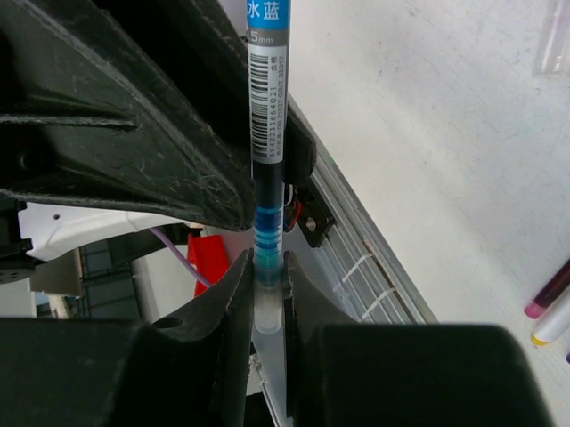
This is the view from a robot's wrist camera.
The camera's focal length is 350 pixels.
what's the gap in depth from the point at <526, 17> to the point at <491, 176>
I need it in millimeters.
38 mm.
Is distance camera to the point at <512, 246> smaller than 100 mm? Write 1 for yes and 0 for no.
0
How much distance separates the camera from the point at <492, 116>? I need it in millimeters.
247 mm.
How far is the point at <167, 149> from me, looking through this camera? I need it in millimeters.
84 mm.
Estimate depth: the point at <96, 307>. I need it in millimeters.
2249 mm.
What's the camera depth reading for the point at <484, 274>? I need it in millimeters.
274 mm.
